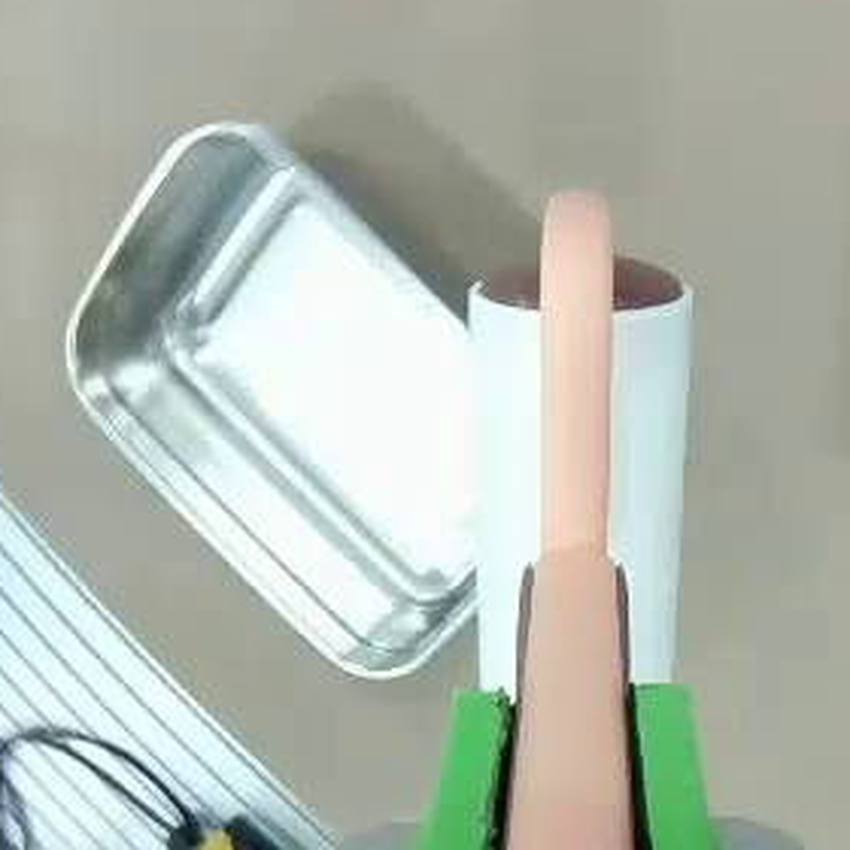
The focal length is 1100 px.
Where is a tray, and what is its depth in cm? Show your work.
Location: (259, 350)
Endpoints: (186, 516), (418, 284)
Apparent span = sqrt((418 - 186)^2 + (516 - 284)^2) = 328 px
True span: about 12.2 cm
Depth = focal length * true span / apparent span = 1100 * 12.2 / 328 = 40.9 cm
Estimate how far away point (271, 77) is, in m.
0.39
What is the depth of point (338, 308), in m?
0.41
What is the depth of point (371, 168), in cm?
39.2
